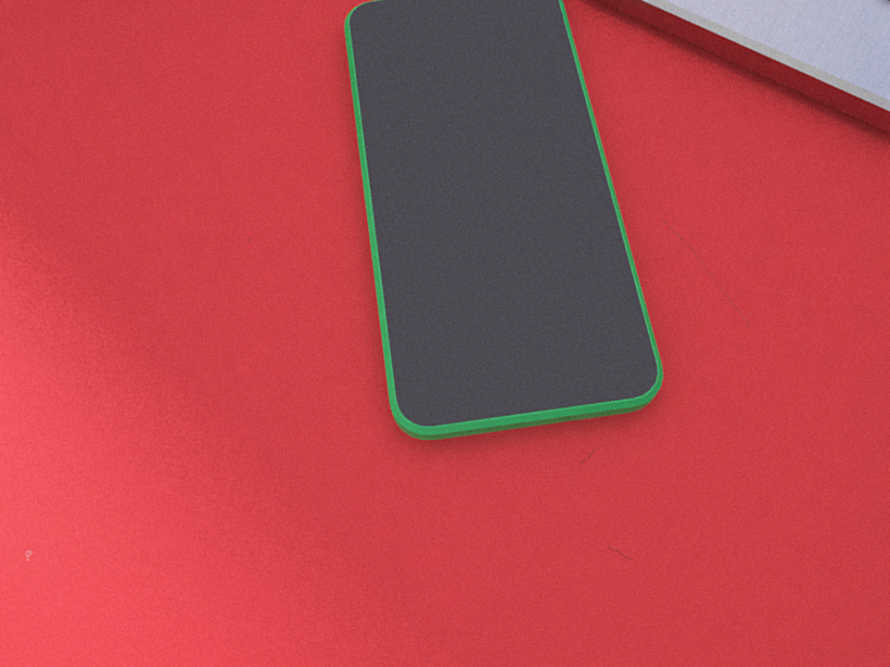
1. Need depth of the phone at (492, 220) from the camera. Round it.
0.24 meters
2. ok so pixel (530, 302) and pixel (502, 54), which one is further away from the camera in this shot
Pixel (502, 54)
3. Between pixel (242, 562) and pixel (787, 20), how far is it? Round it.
0.24 meters
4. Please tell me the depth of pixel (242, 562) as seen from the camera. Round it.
0.21 meters
